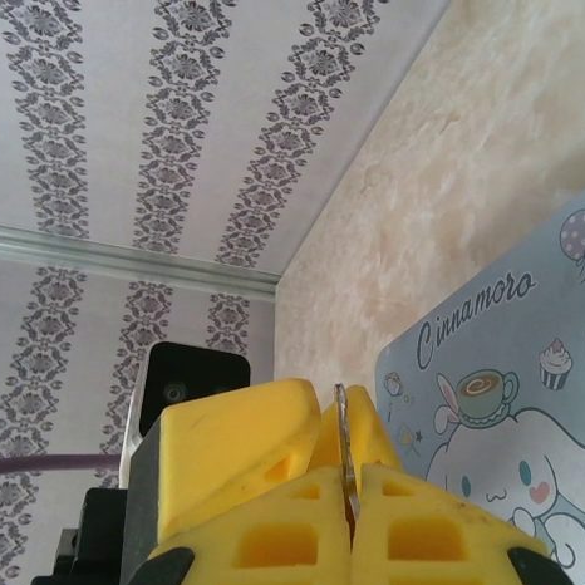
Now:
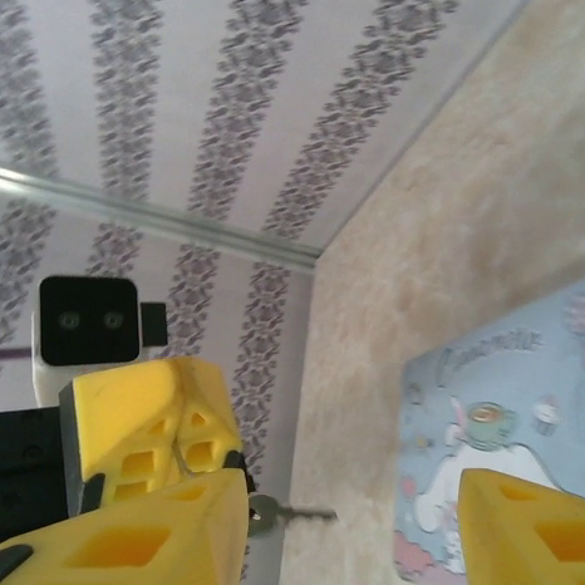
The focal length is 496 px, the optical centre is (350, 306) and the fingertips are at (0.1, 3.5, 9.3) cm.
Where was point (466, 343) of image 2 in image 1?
[447, 310]
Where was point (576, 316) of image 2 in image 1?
[573, 240]
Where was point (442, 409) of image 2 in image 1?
[428, 394]
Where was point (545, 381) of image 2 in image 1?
[548, 325]
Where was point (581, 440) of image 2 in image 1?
out of view
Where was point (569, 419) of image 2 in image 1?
out of view
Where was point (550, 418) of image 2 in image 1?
[562, 367]
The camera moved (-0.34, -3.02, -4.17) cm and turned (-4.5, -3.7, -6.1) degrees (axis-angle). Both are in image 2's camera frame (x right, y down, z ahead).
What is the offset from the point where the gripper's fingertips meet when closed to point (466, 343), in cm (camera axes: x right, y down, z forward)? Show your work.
In image 1: (447, 310)
Lens distortion: small
Without the rotation = (447, 310) rotated by (4.5, 3.7, 6.1) degrees = (482, 283)
Disparity in y = 283 − 343 = -60 px
Pixels from centre = 283 − 306 = -23 px
Depth = (focal length × move down − pixels from centre × move ahead) / disparity = (496 × (-3.02) − (-23) × (-4.17)) / (-60) = (-1497.92 − 95.91) / (-60) = -1593.83 / (-60) = 26.6 cm
Right of the camera = (x − centre x) × depth / focal length = (466 − 350) × 26.6 / 496 = 6.2 cm
Down from the camera = (y − centre y) × depth / focal length = (343 − 306) × 26.6 / 496 = 2.0 cm
From the fingertips = (right, down, depth) − fingertips = (6.2, 2.0, 26.6) − (0.1, 3.5, 9.3) = (6.1, -1.5, 17.3) cm
Would closing now pinch that exact spot? no
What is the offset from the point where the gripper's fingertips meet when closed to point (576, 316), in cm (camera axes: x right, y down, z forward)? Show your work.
In image 1: (573, 240)
Lens distortion: small
Without the rotation = (573, 240) rotated by (4.5, 3.7, 6.1) degrees = (624, 224)
Disparity in y = 224 − 316 = -92 px
Pixels from centre = 224 − 306 = -82 px
Depth = (focal length × move down − pixels from centre × move ahead) / disparity = (496 × (-3.02) − (-82) × (-4.17)) / (-92) = (-1497.92 − 341.94) / (-92) = -1839.86 / (-92) = 20.0 cm
Right of the camera = (x − centre x) × depth / focal length = (576 − 350) × 20.0 / 496 = 9.1 cm
Down from the camera = (y − centre y) × depth / focal length = (316 − 306) × 20.0 / 496 = 0.4 cm
From the fingertips = (right, down, depth) − fingertips = (9.1, 0.4, 20.0) − (0.1, 3.5, 9.3) = (9.0, -3.1, 10.7) cm
Would closing now pinch that exact spot? no
